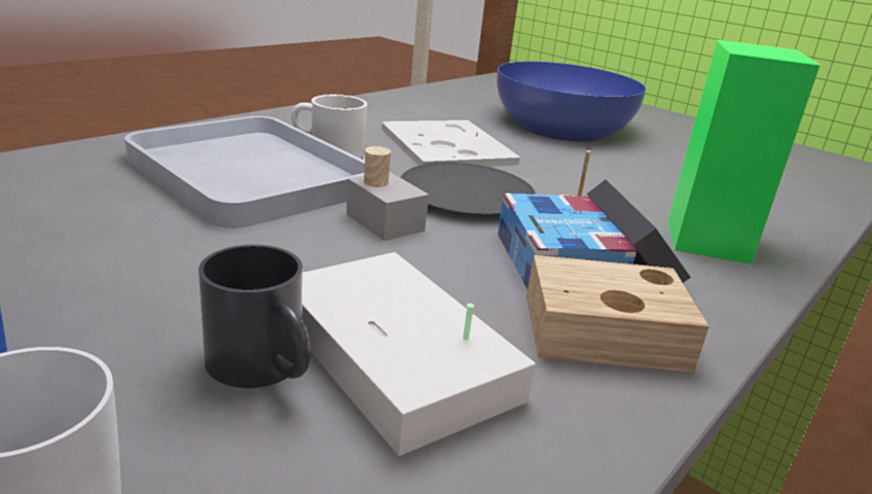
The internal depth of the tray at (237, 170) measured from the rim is 23 millimetres.
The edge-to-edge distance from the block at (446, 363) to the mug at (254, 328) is 6 millimetres.
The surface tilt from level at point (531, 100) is 80°.
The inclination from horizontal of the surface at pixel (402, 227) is 90°.
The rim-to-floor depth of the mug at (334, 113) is 58 millimetres.
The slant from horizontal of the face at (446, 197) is 0°.
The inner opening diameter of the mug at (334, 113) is 70 millimetres.
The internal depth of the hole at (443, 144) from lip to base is 7 millimetres.
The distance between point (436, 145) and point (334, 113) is 164 millimetres.
